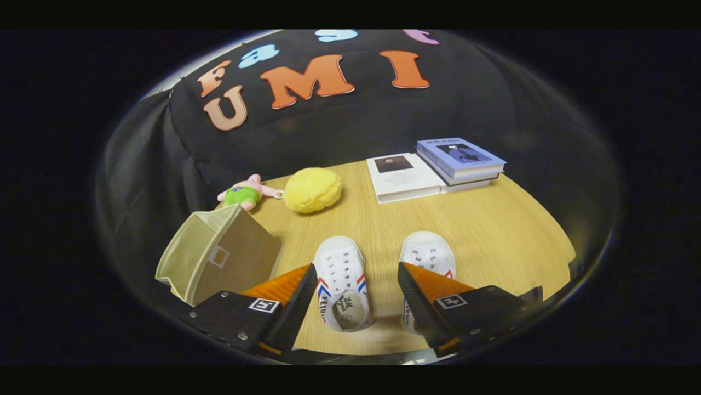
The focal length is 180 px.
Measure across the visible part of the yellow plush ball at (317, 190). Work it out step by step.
Real span ≈ 14.1 cm
Edges: (285, 190), (341, 190)
Span in pixels = 341 - 285 = 56 px
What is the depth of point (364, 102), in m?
0.617
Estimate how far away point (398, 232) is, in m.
0.352
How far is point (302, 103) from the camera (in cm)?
60.9
